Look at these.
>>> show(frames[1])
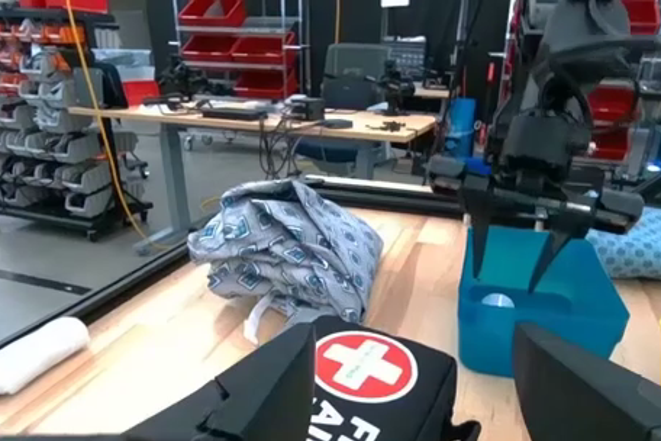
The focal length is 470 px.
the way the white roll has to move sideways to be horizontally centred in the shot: right.
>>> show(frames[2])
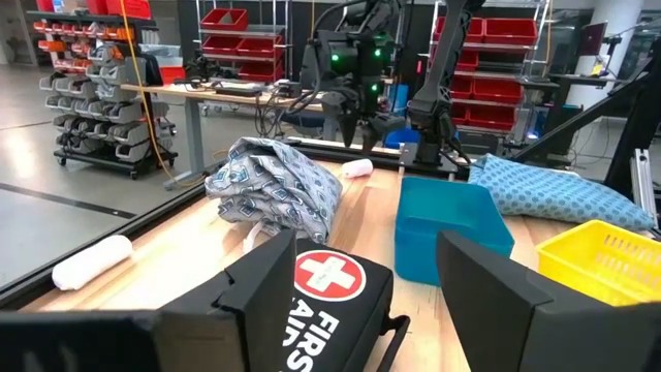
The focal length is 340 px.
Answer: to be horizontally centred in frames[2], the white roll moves right.
